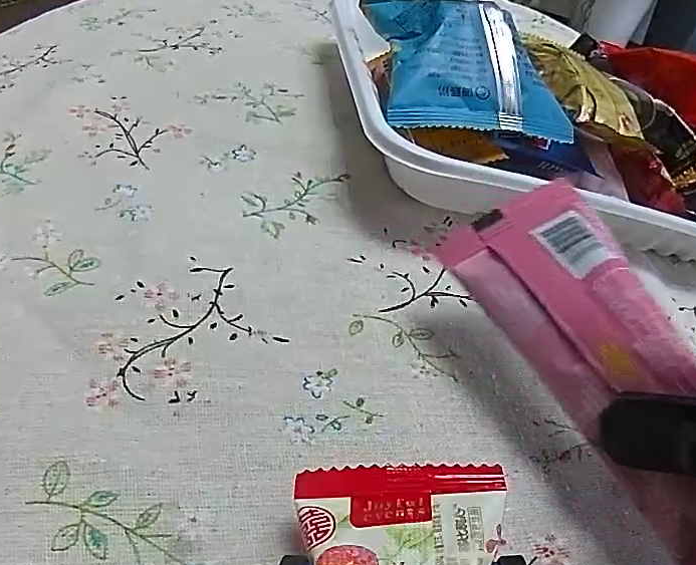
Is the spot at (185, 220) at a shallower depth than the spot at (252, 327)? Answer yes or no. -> No.
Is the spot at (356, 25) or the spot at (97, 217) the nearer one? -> spot at (97, 217)
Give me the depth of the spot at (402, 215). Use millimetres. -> 243
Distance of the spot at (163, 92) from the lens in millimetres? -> 281
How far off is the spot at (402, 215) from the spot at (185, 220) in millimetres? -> 83
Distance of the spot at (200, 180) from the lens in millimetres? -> 234
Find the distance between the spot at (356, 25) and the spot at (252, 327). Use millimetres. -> 206
